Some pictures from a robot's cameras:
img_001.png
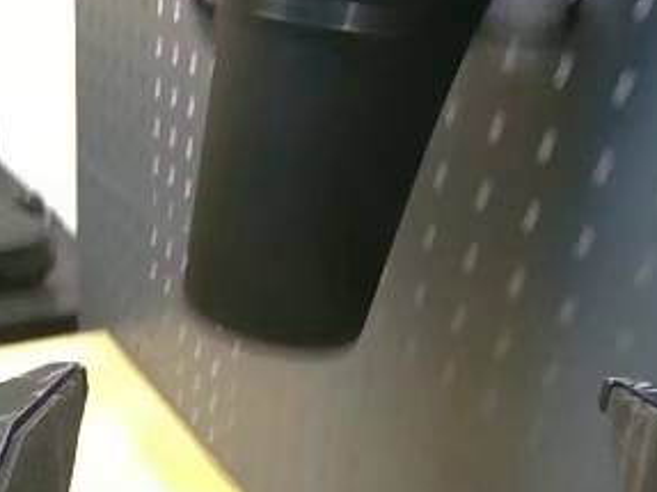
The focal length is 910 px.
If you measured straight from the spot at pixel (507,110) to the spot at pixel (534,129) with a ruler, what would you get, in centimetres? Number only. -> 1.5
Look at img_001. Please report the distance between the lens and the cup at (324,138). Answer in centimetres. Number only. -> 25.6
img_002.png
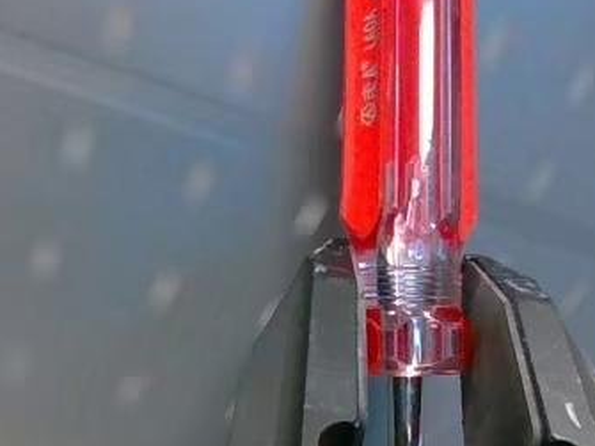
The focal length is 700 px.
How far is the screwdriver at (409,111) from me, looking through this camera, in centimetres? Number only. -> 11.5
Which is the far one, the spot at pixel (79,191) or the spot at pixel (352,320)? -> spot at pixel (79,191)
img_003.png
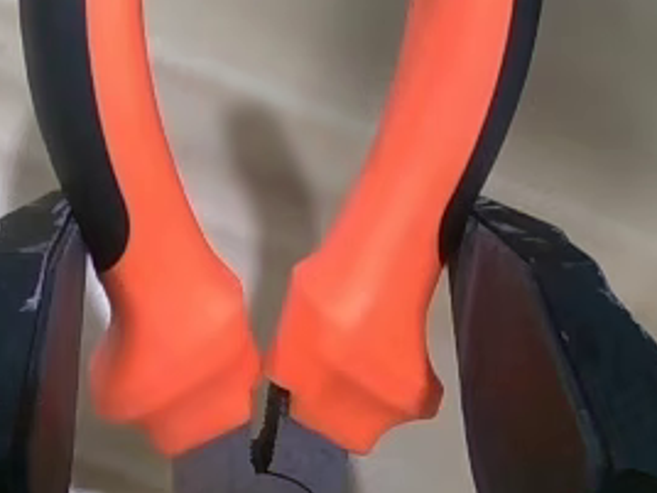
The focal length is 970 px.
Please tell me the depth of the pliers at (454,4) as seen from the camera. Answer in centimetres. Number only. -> 10.8
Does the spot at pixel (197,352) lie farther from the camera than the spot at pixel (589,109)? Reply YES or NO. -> NO
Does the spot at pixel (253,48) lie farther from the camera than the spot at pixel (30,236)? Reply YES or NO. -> YES
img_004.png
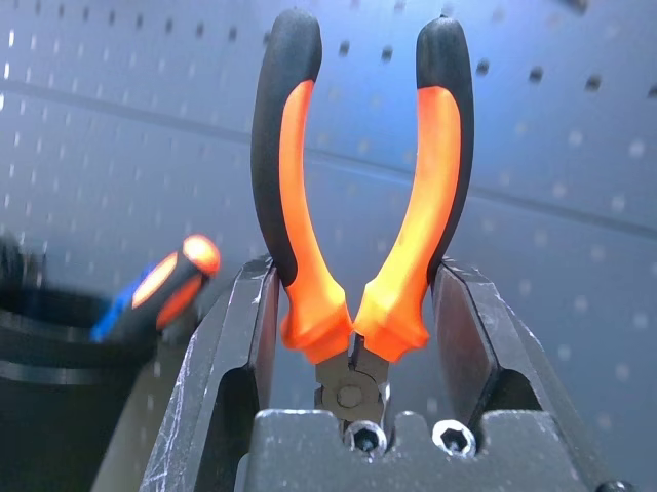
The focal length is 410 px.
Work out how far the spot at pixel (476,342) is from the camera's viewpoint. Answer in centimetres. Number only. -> 9.8
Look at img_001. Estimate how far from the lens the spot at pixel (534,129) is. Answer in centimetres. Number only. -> 31.1
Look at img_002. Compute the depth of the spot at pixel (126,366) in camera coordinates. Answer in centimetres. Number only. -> 15.9
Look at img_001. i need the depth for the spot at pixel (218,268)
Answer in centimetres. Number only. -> 27.7
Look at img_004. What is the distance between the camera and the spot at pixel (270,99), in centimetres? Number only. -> 10.3
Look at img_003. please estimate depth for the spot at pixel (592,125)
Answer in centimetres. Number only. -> 21.6
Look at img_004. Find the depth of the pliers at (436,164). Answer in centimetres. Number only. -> 11.3
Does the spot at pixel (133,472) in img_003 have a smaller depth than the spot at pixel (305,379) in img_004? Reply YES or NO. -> YES
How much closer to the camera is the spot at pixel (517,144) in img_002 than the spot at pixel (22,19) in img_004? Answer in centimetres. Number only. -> 17.1
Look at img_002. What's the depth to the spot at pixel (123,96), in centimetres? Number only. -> 14.5
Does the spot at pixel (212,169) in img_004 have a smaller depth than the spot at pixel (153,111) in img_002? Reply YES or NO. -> NO
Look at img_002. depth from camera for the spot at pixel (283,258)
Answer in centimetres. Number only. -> 15.8
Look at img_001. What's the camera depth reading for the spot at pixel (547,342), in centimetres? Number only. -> 31.4
